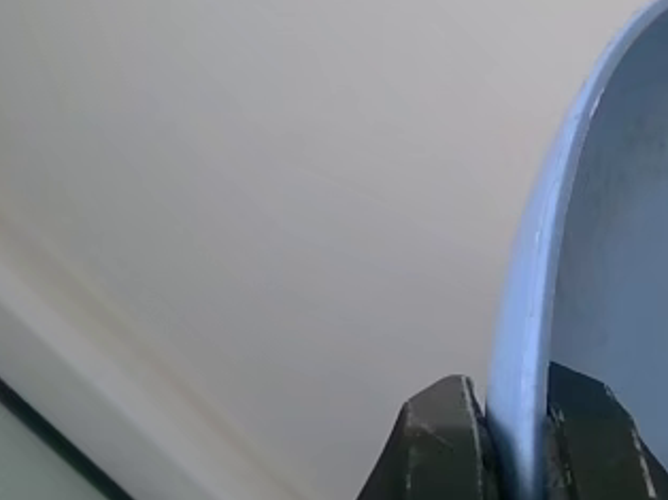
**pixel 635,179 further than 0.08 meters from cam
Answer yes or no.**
yes

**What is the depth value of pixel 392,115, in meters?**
0.860 meters

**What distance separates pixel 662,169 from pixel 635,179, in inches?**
0.3 inches

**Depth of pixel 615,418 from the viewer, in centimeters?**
7.3 centimeters

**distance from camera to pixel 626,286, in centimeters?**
12.4 centimeters

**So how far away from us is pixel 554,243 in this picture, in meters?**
0.081 meters

